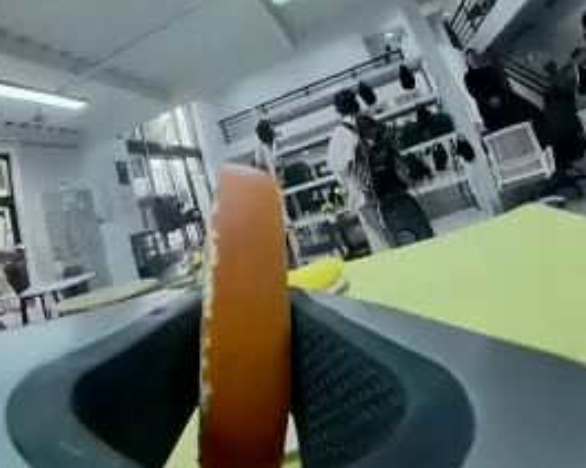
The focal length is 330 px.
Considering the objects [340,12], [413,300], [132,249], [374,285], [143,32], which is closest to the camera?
[413,300]

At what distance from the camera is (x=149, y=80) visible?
12.107ft

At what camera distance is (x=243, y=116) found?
206.04 inches

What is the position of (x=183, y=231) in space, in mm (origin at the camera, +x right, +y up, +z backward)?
(-1716, -15, -5214)

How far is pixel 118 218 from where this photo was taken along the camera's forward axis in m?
5.147

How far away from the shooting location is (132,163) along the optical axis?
15.632 ft

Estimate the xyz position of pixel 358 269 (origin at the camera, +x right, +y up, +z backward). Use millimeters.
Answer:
(133, -74, -713)

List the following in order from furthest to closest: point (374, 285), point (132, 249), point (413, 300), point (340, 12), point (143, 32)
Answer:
point (132, 249) → point (340, 12) → point (143, 32) → point (374, 285) → point (413, 300)

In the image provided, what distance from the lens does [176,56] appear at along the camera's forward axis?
10.830ft

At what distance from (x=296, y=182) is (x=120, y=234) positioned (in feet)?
10.638

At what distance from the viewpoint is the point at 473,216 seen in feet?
11.360

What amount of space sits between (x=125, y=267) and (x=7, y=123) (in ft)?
9.371

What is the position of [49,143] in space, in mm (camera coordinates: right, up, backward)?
(-3593, 1147, -4079)

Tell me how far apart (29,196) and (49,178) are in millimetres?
436

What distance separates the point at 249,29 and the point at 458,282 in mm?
3645

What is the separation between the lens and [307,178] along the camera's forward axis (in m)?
3.662

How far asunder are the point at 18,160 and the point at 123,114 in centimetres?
164.0

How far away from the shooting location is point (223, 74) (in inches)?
157.12

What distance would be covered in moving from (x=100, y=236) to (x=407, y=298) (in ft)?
16.573

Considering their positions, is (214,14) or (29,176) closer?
(214,14)

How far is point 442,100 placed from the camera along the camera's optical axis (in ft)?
10.749

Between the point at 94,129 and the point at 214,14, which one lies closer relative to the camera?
the point at 214,14
